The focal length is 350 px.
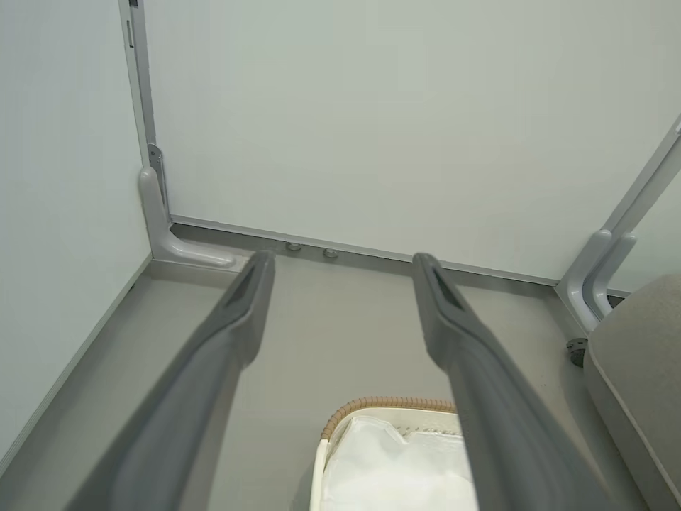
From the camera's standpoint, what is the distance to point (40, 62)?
0.33m

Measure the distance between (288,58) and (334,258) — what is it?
0.47m

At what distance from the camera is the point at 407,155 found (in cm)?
68.5

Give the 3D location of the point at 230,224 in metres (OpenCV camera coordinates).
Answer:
(-0.250, -0.073, 0.786)

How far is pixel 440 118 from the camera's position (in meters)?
0.64

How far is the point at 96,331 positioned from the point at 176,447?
0.57 meters

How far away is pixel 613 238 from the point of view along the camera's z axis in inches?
30.79

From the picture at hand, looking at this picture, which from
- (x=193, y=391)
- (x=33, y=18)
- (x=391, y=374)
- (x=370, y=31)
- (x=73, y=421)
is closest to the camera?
(x=193, y=391)

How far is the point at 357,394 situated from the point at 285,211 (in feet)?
1.35

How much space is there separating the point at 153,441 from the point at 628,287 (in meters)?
1.14

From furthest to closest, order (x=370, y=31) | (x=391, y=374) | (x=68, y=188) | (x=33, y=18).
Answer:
(x=391, y=374) > (x=370, y=31) > (x=68, y=188) > (x=33, y=18)

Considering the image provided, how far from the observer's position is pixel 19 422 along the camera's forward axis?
36.2 centimetres

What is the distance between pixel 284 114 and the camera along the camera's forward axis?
643 mm

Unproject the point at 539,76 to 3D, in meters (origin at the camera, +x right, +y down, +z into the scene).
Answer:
(0.348, -0.314, 0.597)

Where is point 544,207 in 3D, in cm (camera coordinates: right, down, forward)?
(44.5, -10.5, 74.3)

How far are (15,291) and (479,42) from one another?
0.73 m

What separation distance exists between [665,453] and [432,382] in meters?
0.35

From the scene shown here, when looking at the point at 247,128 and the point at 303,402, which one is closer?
the point at 303,402

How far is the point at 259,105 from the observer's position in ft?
2.08

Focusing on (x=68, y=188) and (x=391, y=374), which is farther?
(x=391, y=374)

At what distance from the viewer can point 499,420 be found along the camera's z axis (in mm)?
62

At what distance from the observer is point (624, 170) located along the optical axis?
69.0 cm
